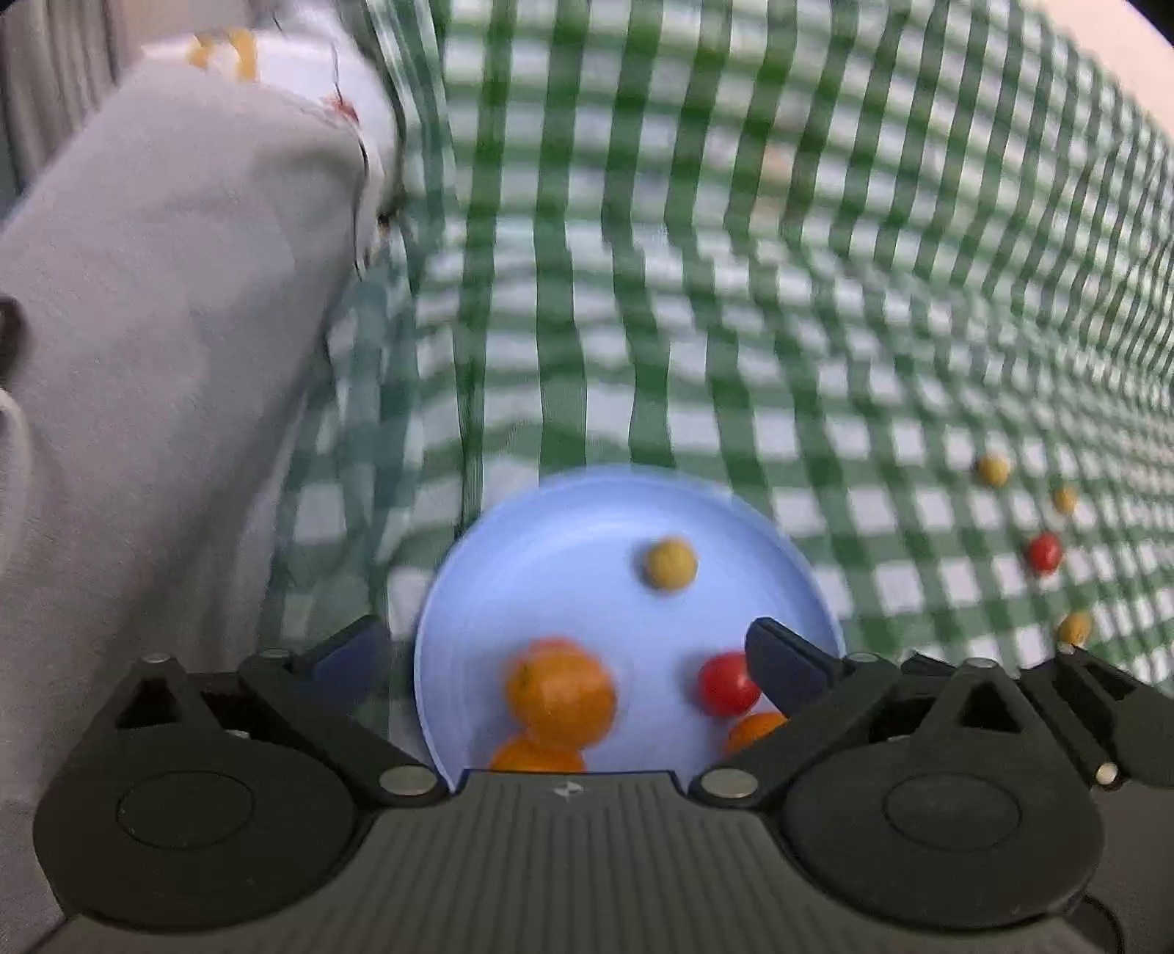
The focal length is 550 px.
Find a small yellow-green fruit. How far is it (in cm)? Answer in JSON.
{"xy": [670, 564], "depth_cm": 25.1}
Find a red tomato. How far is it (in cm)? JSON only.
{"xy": [727, 693], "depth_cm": 21.6}
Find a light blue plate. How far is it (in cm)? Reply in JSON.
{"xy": [552, 561], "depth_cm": 25.5}
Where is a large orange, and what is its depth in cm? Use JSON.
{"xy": [560, 690], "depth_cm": 18.9}
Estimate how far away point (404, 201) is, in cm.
37.4
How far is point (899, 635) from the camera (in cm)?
26.4
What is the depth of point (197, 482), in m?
0.177
